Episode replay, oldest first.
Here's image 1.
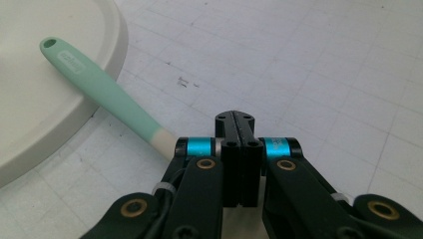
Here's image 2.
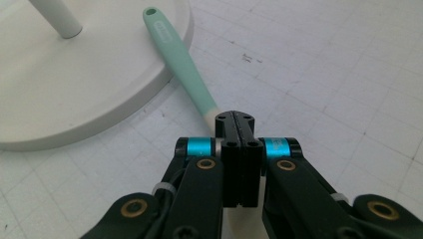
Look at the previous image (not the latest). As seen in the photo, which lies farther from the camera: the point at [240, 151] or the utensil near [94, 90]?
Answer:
The utensil near [94, 90] is the more distant one.
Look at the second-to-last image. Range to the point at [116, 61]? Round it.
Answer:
The depth is 15 cm.
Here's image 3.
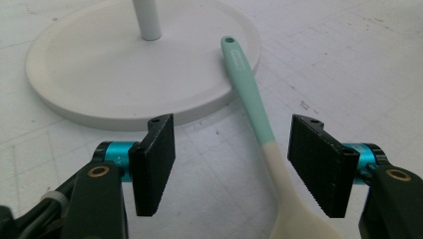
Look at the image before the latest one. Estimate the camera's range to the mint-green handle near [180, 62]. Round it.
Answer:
14 cm.
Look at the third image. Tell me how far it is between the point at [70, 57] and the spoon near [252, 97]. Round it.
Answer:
It comes to 15 cm.
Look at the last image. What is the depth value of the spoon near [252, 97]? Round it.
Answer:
Estimated at 15 cm.
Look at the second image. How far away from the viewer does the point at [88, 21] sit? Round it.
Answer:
That's 19 cm.
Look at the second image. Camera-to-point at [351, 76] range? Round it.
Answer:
I'd say 14 cm.
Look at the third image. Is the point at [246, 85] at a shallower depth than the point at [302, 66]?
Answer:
Yep.
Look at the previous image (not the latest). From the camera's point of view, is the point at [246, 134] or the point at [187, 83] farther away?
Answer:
The farther one is the point at [187, 83].
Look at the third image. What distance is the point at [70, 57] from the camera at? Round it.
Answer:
I'd say 18 cm.
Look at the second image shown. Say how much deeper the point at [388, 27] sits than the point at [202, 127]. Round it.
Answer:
Something like 3 cm.
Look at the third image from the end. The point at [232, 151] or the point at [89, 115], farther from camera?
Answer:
Probably the point at [89, 115].
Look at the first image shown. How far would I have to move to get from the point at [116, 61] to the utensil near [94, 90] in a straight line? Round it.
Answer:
That's roughly 4 cm.
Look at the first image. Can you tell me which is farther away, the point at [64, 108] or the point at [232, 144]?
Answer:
Probably the point at [64, 108].
